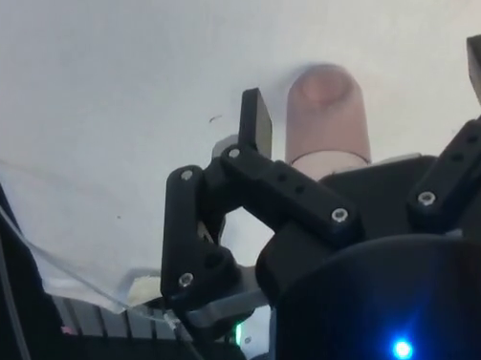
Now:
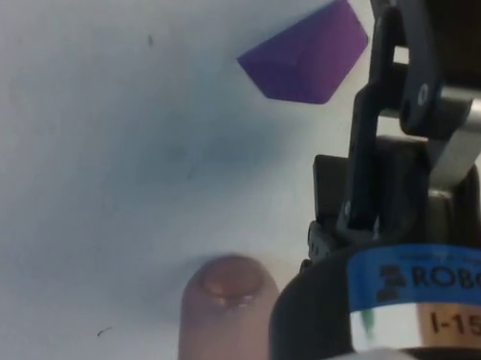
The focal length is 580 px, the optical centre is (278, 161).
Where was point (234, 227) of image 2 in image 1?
[341, 41]
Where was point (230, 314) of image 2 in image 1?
[330, 105]
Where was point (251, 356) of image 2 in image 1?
[349, 130]
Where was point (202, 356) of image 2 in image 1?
[313, 126]
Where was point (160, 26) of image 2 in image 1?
out of view
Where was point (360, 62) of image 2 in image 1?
out of view
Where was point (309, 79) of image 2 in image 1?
out of view
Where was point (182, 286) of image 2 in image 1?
[286, 88]
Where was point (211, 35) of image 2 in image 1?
out of view
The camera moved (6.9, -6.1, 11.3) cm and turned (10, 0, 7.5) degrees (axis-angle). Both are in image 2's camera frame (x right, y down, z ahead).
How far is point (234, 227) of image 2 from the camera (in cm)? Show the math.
Match in image 1: (341, 41)
Lens distortion: small
Corrected for the turn = (341, 41) rotated by (-10, 0, -7.5) degrees = (330, 137)
Shift in x = 330 - 234 = 96 px
Pixels from centre = 330 - 278 = 52 px
Depth = (focal length * move right - pixels from centre * move ahead) / shift = (580 * 6.9 - 52 * 11.3) / 96 = (4002 - 587.6) / 96 = 3414.4 / 96 = 35.6 cm
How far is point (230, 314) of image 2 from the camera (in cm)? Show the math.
Match in image 1: (330, 105)
Lens distortion: small
Corrected for the turn = (330, 105) rotated by (-10, 0, -7.5) degrees = (329, 200)
Shift in y = 200 - 314 = -114 px
Pixels from centre = 200 - 161 = 39 px
Depth = (focal length * move down - pixels from centre * move ahead) / shift = (580 * (-6.1) - 39 * 11.3) / (-114) = (-3538 - 440.7) / (-114) = -3978.7 / (-114) = 34.9 cm
